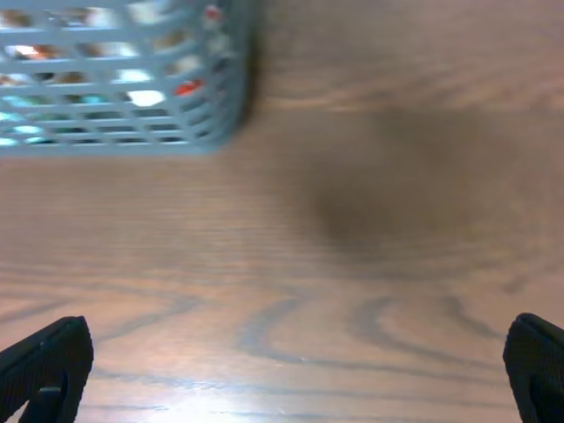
[request] Tell me how far into the scene pixel (x=122, y=402) sits, measured from the camera. Answer in a sentence.
[reply] It's roughly 30 cm from the lens.
[request] dist pixel (x=294, y=248) to pixel (x=550, y=201)? Tell me briefly.
[reply] Estimated: 24 cm.
[request] Compute the norm of the vector from pixel (x=485, y=323) to pixel (x=536, y=219). Tell me briefly.
[reply] Roughly 11 cm in a straight line.
